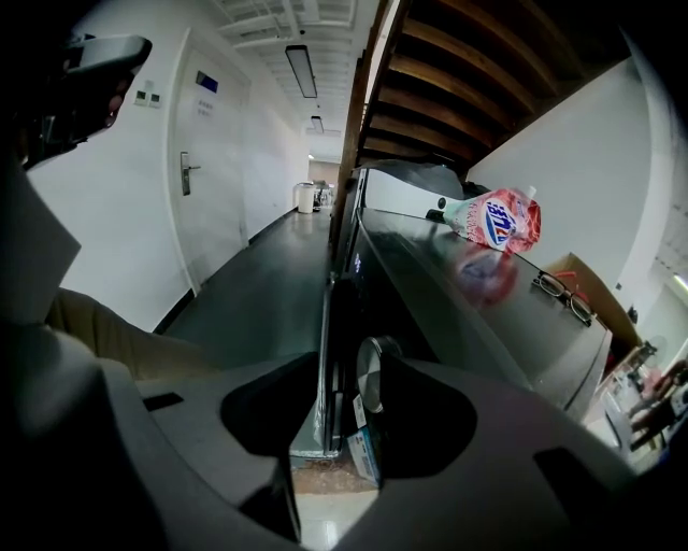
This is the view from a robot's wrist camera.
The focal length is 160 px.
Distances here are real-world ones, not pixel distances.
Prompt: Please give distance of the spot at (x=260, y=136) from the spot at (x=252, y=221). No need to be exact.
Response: 127 cm

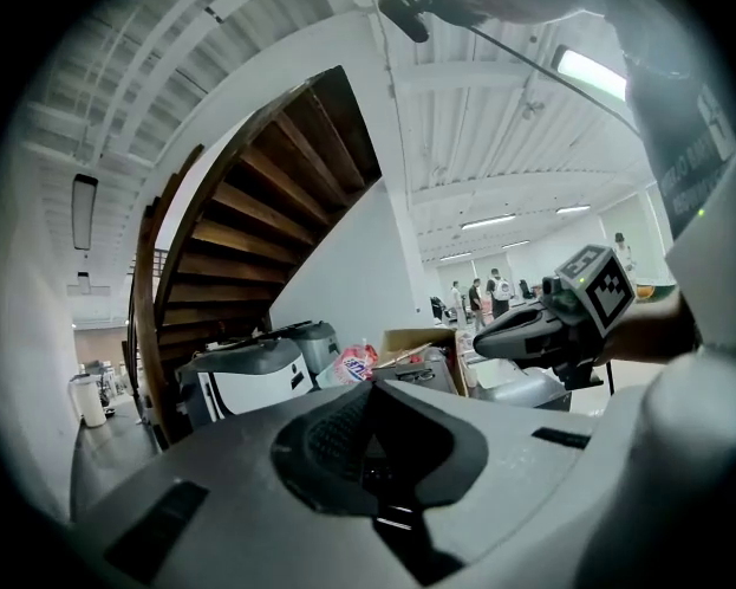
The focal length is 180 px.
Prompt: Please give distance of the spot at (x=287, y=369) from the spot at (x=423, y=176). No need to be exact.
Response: 252 cm

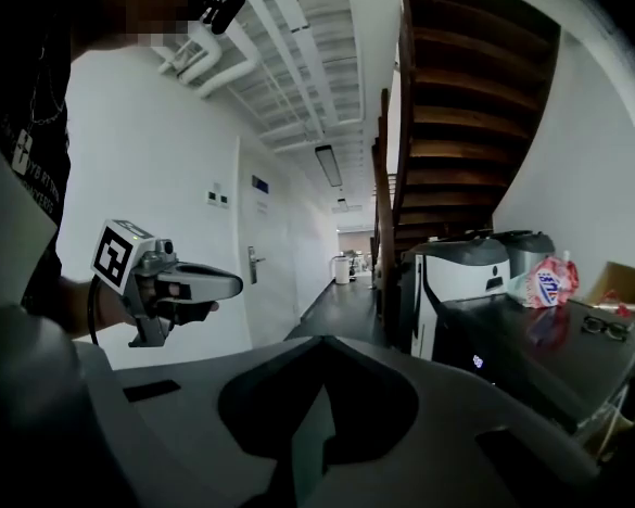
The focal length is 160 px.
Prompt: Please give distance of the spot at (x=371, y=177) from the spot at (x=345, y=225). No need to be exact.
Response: 168 cm

